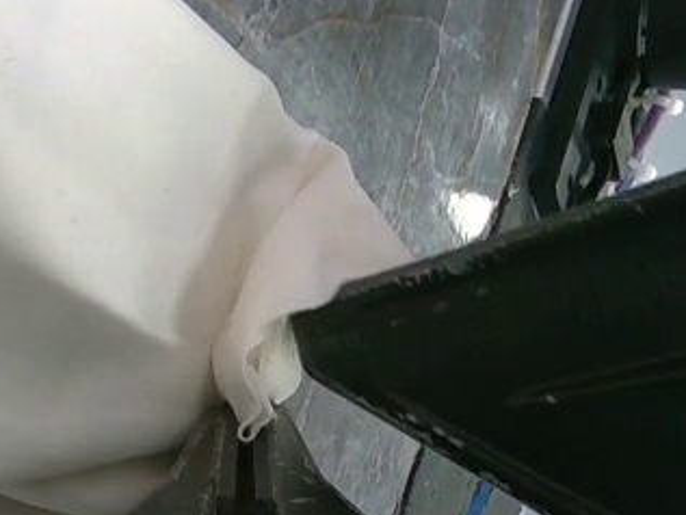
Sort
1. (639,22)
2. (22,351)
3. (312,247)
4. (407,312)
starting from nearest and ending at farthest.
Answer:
(22,351)
(407,312)
(312,247)
(639,22)

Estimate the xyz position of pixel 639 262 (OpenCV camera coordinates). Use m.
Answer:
(0.037, 0.001, 0.112)

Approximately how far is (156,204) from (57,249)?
22 mm

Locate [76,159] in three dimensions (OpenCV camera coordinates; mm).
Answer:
(-35, -13, 110)

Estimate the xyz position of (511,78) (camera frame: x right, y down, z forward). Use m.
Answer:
(0.050, -0.053, 0.266)

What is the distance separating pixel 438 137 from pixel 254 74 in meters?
0.092

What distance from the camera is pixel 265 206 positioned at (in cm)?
14.6

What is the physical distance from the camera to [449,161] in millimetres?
233

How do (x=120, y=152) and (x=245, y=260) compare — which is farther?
(x=245, y=260)

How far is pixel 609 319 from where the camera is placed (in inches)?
4.48

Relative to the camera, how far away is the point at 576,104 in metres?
0.300

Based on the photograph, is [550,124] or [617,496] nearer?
[617,496]

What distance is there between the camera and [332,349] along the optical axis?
0.128 meters

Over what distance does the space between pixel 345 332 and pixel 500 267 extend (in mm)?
25

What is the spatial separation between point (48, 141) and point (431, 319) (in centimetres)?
5.8

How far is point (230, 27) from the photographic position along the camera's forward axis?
0.463ft

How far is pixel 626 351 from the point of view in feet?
0.371

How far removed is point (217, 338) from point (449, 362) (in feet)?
0.124

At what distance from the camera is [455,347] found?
0.122m

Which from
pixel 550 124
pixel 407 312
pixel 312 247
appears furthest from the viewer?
pixel 550 124

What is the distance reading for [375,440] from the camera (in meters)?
0.221

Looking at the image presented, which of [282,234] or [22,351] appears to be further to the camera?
[282,234]

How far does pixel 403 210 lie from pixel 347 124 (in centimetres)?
3.8
